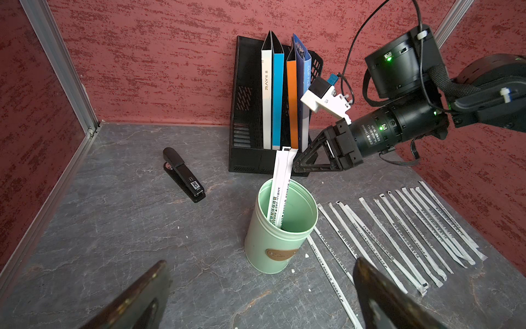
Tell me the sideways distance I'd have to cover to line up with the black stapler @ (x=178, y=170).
20.0 cm left.
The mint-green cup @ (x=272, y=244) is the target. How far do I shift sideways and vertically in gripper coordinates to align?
2.0 cm right, 16.2 cm down.
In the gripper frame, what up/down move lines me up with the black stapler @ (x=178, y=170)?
13.0 cm down.
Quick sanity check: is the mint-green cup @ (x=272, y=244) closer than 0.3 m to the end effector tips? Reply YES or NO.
YES.
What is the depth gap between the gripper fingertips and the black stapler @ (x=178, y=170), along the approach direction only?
Roughly 32.9 cm.
